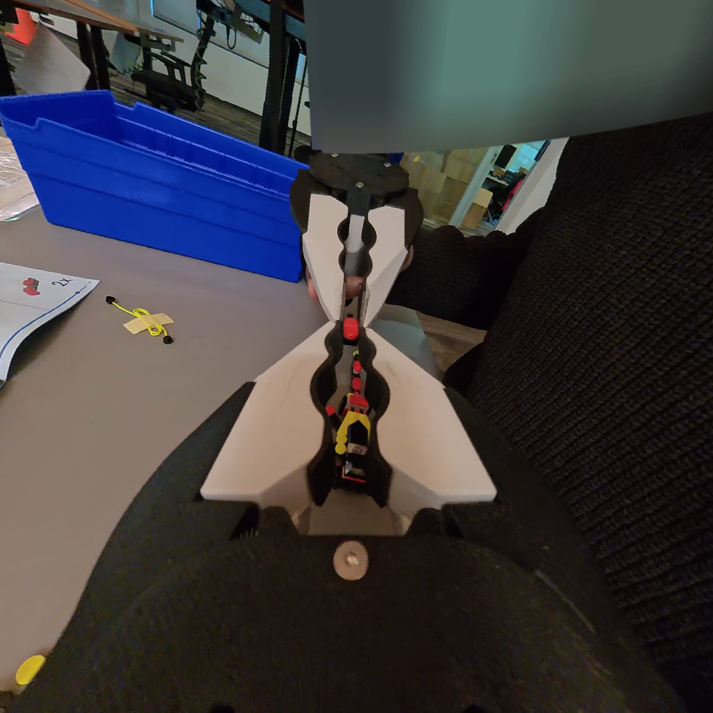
Input: Would you say the point at (516, 225) lies more than 500 cm from where the camera is? Return a boolean.
Output: False
Input: Depth of the point at (550, 403) from the viewer?
Output: Approximately 17.7 cm.
Input: If you measured straight from the point at (516, 225) to the point at (276, 108) with a ruler, what would you get?
Output: The distance is about 226.5 cm.
Input: Guess how far the point at (200, 243) is from the lens.
Output: Estimated at 34.7 cm.
